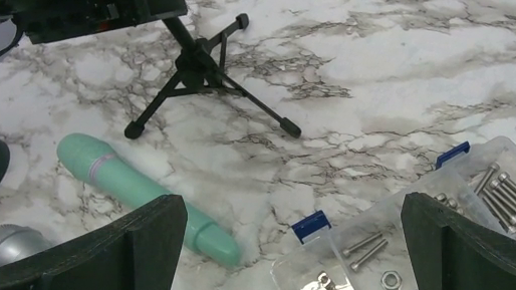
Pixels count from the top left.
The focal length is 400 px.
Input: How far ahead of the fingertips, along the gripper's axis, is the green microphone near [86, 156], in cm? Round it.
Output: 17 cm
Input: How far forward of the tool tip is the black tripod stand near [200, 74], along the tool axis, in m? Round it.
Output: 0.22 m
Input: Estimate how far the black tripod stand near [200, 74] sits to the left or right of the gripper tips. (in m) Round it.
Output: left: 0.10 m
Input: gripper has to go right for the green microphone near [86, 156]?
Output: no
